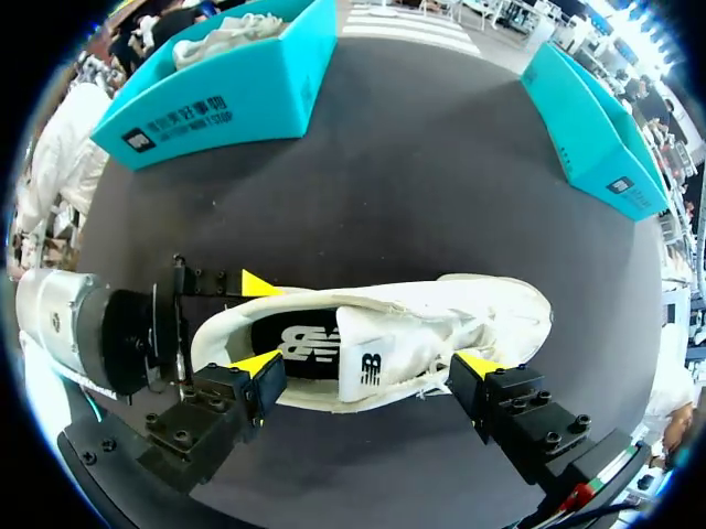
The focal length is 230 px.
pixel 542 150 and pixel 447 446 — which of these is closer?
pixel 447 446

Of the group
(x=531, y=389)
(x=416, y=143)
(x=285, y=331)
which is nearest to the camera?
(x=531, y=389)

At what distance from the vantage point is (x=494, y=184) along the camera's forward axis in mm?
245

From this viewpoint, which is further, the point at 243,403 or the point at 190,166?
the point at 190,166

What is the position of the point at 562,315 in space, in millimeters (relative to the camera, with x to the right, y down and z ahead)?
(256, 59, 224)

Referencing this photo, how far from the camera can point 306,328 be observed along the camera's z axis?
167 millimetres

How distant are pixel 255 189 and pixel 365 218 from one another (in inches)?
5.17

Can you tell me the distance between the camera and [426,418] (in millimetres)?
200

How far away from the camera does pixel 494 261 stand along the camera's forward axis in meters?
0.23

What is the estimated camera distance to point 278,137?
238 mm

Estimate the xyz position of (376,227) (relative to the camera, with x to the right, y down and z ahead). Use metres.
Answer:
(0.008, -0.043, 0.228)

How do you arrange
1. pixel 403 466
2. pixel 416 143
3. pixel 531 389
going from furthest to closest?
pixel 416 143
pixel 403 466
pixel 531 389

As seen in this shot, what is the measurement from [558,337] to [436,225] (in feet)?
0.74

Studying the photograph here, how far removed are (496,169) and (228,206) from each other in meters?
0.33

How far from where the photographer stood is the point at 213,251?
0.22 m

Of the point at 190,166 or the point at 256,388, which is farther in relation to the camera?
the point at 190,166

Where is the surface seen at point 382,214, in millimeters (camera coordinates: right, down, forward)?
(14, -57, 230)

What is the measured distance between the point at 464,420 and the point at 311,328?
0.19 meters

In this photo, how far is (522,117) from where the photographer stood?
0.897 feet

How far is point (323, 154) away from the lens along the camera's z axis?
23.9 cm

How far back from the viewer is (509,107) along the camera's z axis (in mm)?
275

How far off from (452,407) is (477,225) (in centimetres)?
19.9

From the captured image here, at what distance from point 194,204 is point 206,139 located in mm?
92
